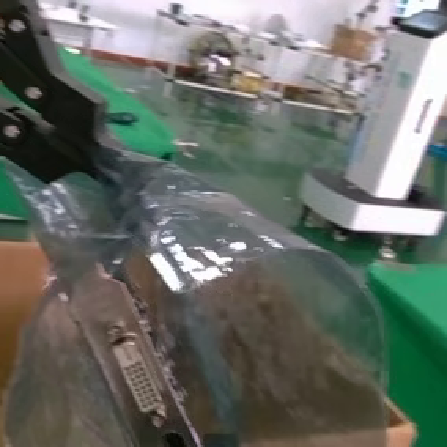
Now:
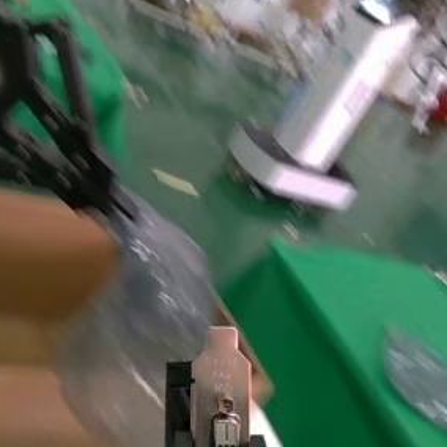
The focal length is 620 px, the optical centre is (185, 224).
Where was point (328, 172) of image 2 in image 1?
[409, 198]
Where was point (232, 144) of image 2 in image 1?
[304, 195]
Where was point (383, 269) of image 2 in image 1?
out of view
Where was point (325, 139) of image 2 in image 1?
[398, 167]
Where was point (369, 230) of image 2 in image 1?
out of view
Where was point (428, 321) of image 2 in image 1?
out of view
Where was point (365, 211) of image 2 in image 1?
out of view
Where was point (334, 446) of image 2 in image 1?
out of view
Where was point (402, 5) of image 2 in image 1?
out of view
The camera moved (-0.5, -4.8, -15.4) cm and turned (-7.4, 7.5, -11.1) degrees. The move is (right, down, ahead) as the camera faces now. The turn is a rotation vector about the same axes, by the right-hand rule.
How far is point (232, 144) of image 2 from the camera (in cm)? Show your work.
Same point in image 1: (304, 195)
Lens distortion: small
Corrected for the turn = (304, 195) rotated by (7.4, -7.5, 11.1) degrees = (234, 131)
Disparity in y = 131 − 144 = -13 px
Pixels from centre = 131 − 224 = -93 px
Depth = (focal length × move down − pixels from centre × move ahead) / disparity = (620 × (-4.8) − (-93) × (-15.4)) / (-13) = (-2976 − 1432.2) / (-13) = -4408.2 / (-13) = 339.1 cm
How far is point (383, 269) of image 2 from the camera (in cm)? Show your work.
Same point in image 1: out of view, so can't triangulate
Estimated depth ≈ 144.5 cm
